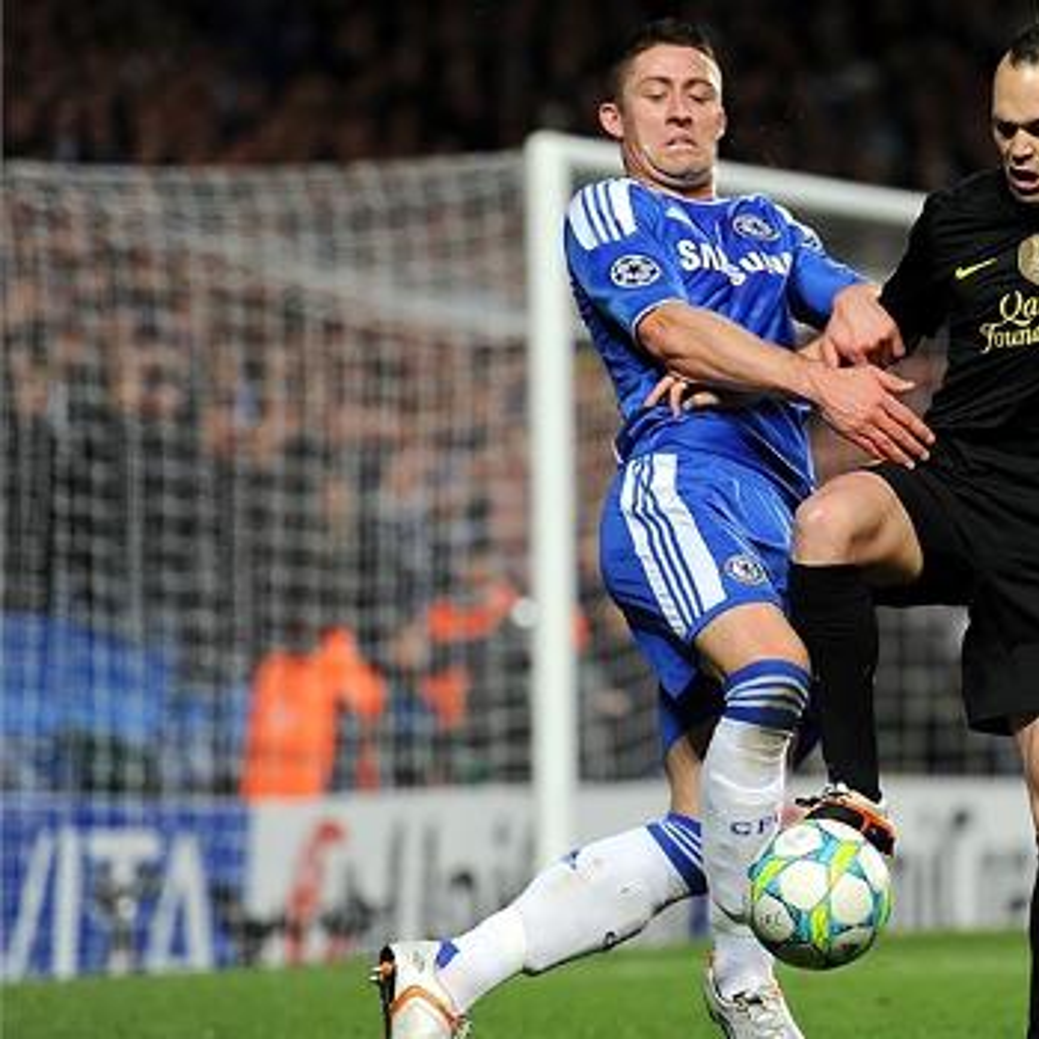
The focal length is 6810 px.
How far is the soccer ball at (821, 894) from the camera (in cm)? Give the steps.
Opposite edges: (821, 819), (821, 970)
Physical span ≈ 28.1 cm
Span in pixels = 970 − 819 = 151 px
Distance from the camera = focal length × physical span ÷ span in pixels = 6810 × 28.1 ÷ 151 = 1267.3 cm
